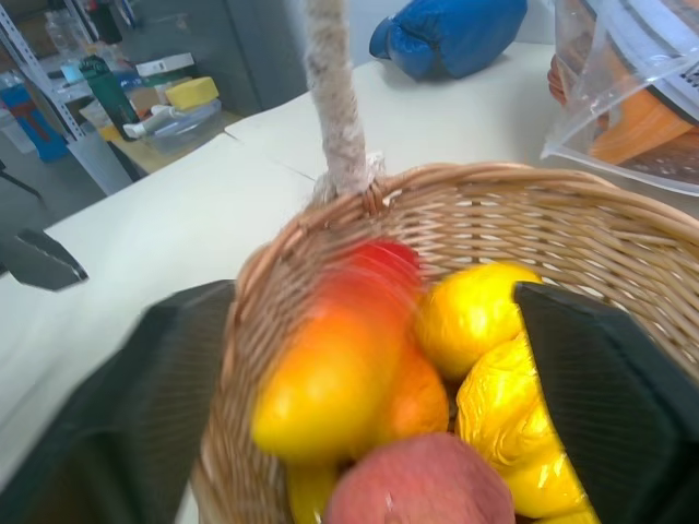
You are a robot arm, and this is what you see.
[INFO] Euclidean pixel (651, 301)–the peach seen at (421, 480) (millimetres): 140
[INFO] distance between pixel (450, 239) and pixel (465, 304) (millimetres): 52
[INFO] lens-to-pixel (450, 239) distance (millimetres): 246
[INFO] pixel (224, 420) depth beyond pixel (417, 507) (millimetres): 32
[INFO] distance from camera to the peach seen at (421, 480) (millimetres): 130
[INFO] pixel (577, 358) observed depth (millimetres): 76
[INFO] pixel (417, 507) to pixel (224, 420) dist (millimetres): 74
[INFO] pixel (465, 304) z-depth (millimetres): 207
